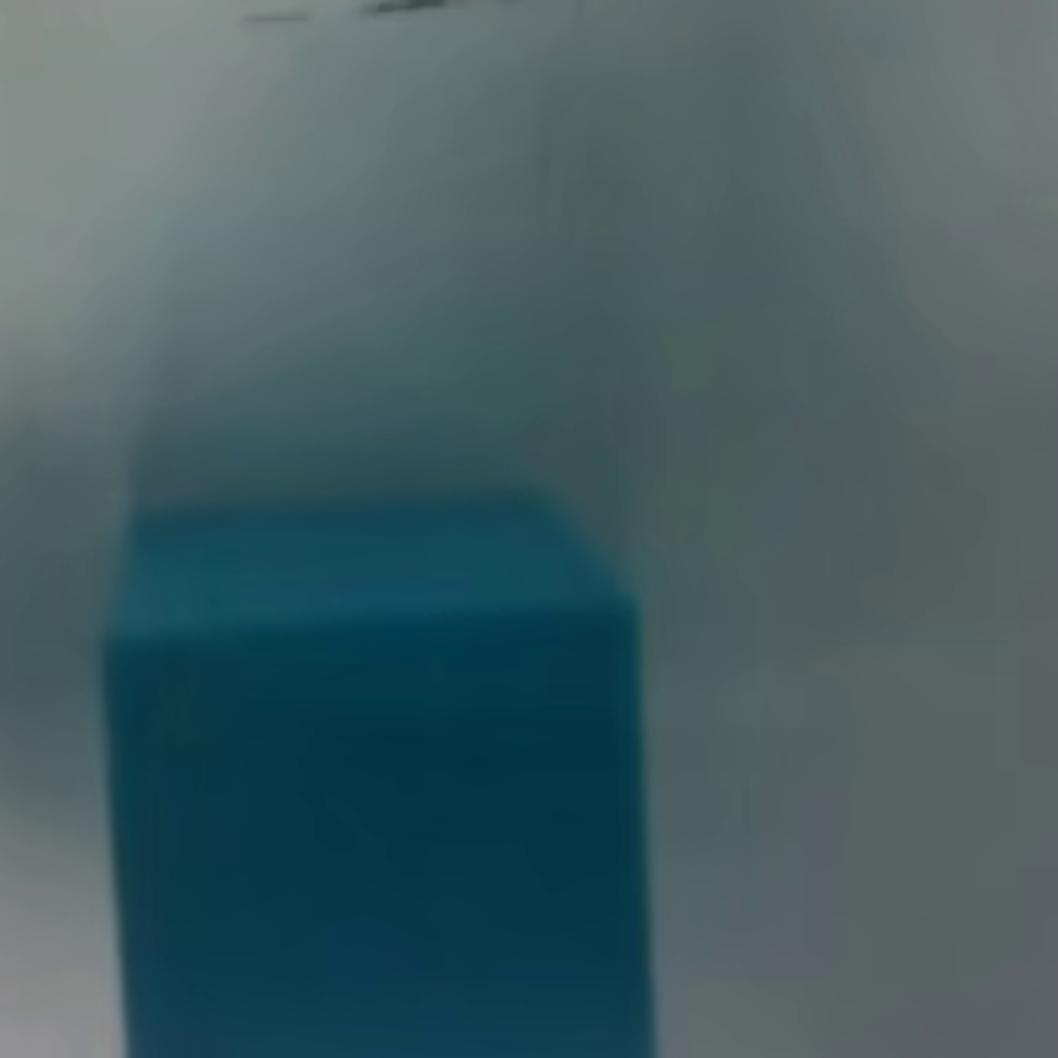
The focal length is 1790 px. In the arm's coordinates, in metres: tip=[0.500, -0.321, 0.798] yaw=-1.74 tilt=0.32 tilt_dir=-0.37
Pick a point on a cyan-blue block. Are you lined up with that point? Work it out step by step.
Cyan-blue block: pixel (372, 706)
Spot straight below the gripper: (474, 781)
Offset right in the picture ≈ -0.007 m
Offset up in the picture ≈ 0.006 m
Picture right, in the arm's axes = (cos(yaw), sin(yaw)) = (cos(-1.74), sin(-1.74)) = (-0.168, -0.986)
Picture up, in the arm's axes = (-sin(yaw), cos(yaw)) = (0.986, -0.168)
Move = offset right × picture right + offset up × picture up = -0.007 × (-0.168, -0.986) + 0.006 × (0.986, -0.168) = (0.007, 0.006) m
Goal = tip + move = (0.500, -0.321) + (0.007, 0.006) = (0.507, -0.315) m
Distance to move = √(0.007² + 0.006²) = 0.009 m
Lined up (within 0.02 m)? 0.009 < 0.02, so yes
